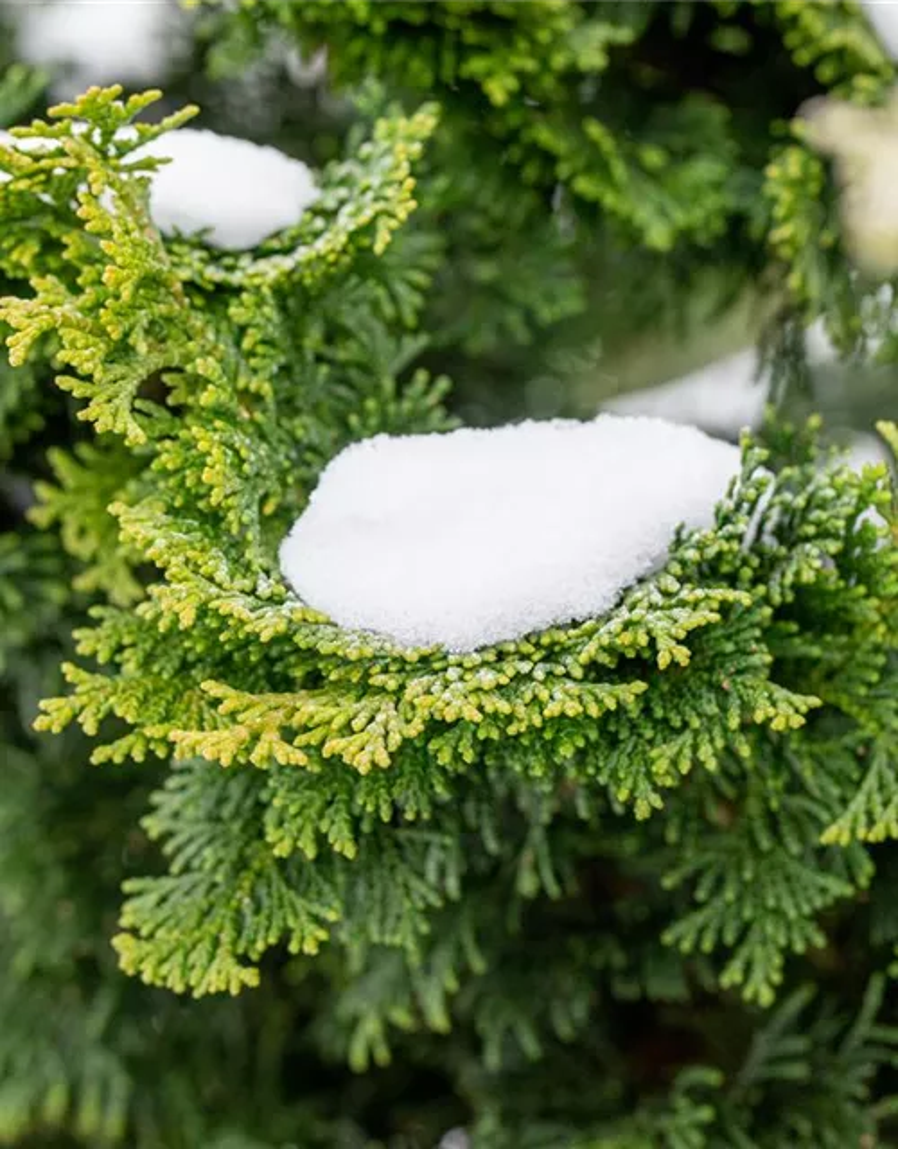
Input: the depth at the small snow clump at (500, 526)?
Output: Roughly 30.5 centimeters from the viewpoint.
